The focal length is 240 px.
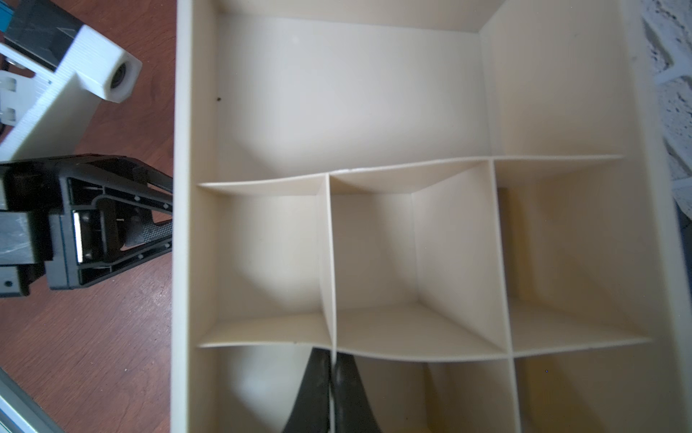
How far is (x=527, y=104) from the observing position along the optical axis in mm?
110

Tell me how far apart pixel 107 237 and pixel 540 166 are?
216 mm

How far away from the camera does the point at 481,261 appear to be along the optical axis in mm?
87

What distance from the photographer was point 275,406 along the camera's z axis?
0.356 ft

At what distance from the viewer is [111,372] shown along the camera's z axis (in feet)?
0.97

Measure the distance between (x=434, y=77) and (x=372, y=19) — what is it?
41 millimetres

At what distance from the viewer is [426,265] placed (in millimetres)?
117

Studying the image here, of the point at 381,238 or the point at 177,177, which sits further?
the point at 381,238

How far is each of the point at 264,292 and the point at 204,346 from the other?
33 mm

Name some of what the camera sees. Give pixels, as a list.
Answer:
- thin divider (326, 262)

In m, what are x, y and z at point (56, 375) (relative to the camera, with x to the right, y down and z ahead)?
(-0.333, 0.179, 0.288)

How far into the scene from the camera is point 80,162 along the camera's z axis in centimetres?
13.2

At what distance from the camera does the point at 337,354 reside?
8.1cm

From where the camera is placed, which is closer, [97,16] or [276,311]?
[276,311]

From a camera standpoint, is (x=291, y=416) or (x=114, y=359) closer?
(x=291, y=416)

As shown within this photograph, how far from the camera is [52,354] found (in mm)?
289

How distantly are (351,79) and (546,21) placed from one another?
8.4cm

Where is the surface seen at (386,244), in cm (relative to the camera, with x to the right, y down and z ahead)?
(2.5, 1.4, 12.3)
